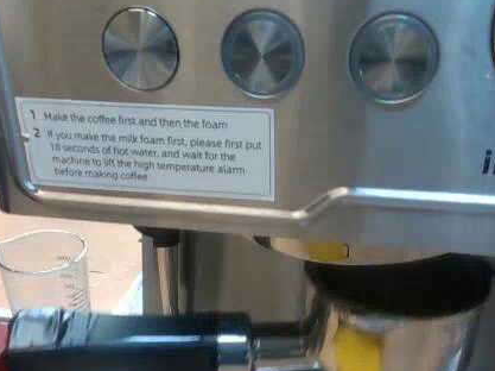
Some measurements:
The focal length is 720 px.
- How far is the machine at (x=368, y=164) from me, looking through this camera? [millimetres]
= 182
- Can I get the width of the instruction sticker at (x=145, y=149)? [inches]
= 1.0
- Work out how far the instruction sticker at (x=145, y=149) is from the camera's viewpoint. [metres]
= 0.194
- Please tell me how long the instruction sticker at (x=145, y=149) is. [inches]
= 2.8
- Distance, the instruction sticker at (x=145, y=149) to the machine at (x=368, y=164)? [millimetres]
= 59
